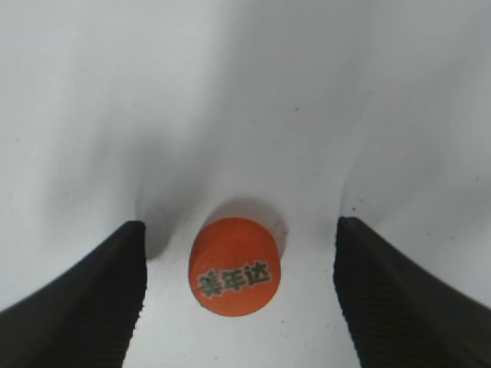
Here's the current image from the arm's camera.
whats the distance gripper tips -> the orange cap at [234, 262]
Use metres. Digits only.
0.015
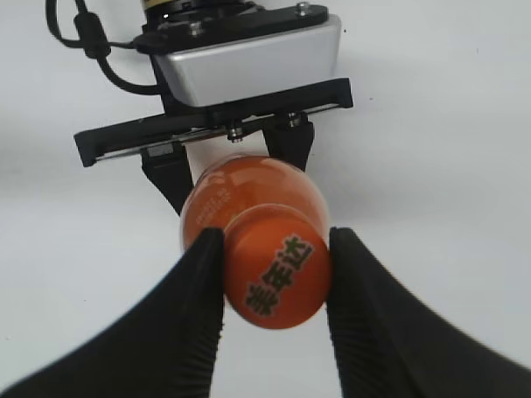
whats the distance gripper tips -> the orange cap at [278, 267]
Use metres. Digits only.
0.016
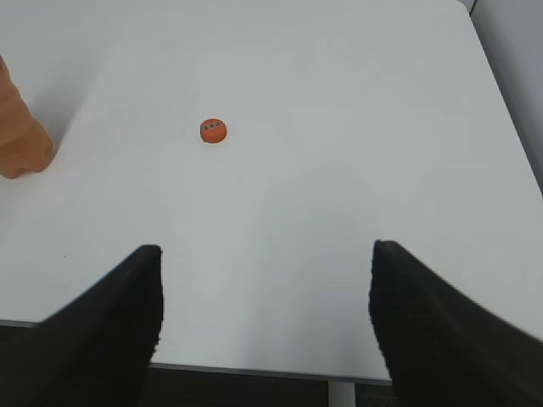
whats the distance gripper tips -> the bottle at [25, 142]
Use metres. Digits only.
0.390
